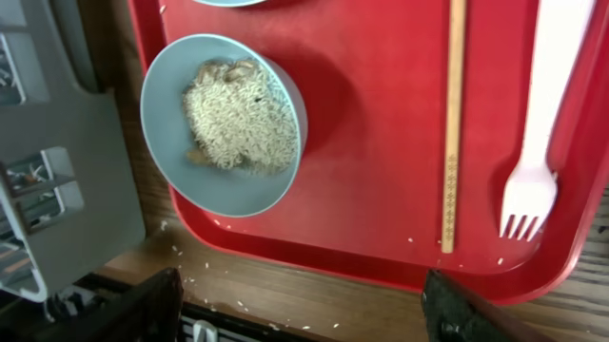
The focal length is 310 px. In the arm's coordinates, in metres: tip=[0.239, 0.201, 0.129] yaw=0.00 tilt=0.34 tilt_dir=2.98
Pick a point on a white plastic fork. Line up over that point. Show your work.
White plastic fork: at (563, 14)
Spot straight below the gripper: (367, 152)
Gap right in the picture ≈ 0.089 m
Gap up in the picture ≈ 0.084 m
Picture right, in the arm's axes = (cos(yaw), sin(yaw)) = (cos(0.00), sin(0.00)) = (1.000, 0.000)
Picture up, in the arm's axes = (-sin(yaw), cos(yaw)) = (0.000, 1.000)
Move = gap right · picture right + gap up · picture up = 0.089 · (1.000, 0.000) + 0.084 · (0.000, 1.000) = (0.089, 0.084) m
Goal = tip + move = (0.239, 0.201) + (0.089, 0.084) = (0.328, 0.285) m
Distance to move = √(0.089² + 0.084²) = 0.122 m
Lined up before moving (within 0.02 m)? 0.122 ≥ 0.02, so no
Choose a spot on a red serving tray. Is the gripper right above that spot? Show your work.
Red serving tray: at (352, 226)
Spot straight below the gripper: (367, 152)
Gap right in the picture ≈ -0.007 m
Gap up in the picture ≈ -0.062 m
Picture right, in the arm's axes = (cos(yaw), sin(yaw)) = (cos(0.00), sin(0.00)) = (1.000, 0.000)
Picture up, in the arm's axes = (-sin(yaw), cos(yaw)) = (0.000, 1.000)
Move = gap right · picture right + gap up · picture up = -0.007 · (1.000, 0.000) + (-0.062) · (0.000, 1.000) = (-0.007, -0.062) m
Goal = tip + move = (0.239, 0.201) + (-0.007, -0.062) = (0.232, 0.139) m
Distance to move = √((-0.007)² + (-0.062)²) = 0.062 m
Lined up (within 0.02 m)? 0.062 ≥ 0.02, so no
